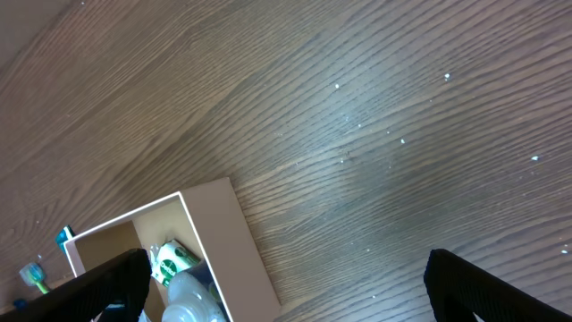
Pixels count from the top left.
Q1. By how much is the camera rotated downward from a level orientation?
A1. approximately 73°

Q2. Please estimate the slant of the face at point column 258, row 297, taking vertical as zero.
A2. approximately 0°

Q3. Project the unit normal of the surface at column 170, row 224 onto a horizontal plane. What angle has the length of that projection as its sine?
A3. approximately 1°

